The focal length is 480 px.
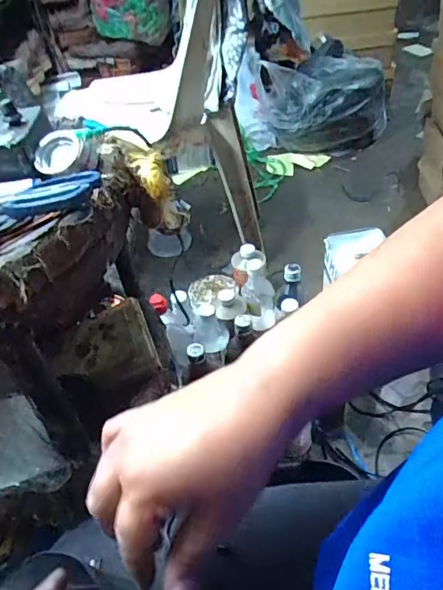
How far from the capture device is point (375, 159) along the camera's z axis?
4.947 ft

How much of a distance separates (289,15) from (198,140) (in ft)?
0.86

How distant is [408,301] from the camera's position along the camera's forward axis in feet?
0.90

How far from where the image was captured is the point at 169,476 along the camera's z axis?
0.773 ft

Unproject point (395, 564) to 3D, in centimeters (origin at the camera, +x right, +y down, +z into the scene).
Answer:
(6.0, 9.2, 16.5)

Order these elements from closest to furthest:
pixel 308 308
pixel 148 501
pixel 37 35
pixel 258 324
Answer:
pixel 148 501 < pixel 308 308 < pixel 258 324 < pixel 37 35

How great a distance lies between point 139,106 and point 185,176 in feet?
1.54

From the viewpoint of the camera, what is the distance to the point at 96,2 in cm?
153.5

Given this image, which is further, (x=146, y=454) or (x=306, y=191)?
(x=306, y=191)

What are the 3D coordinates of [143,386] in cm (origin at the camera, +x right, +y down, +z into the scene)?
(-9.7, 11.5, 60.9)

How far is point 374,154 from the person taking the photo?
1517 mm

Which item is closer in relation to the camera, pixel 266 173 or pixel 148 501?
pixel 148 501

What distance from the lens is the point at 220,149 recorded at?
96.7 centimetres

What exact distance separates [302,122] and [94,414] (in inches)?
47.91

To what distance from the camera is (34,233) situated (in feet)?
1.32

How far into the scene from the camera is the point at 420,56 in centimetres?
220.0

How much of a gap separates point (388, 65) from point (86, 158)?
1724 millimetres

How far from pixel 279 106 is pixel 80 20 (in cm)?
71.9

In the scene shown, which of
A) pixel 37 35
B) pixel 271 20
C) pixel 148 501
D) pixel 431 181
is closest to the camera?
pixel 148 501

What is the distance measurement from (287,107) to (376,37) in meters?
0.49

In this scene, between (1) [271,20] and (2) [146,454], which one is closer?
(2) [146,454]

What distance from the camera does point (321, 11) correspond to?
1.60m

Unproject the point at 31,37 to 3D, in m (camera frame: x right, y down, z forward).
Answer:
(-0.571, -0.772, 1.471)
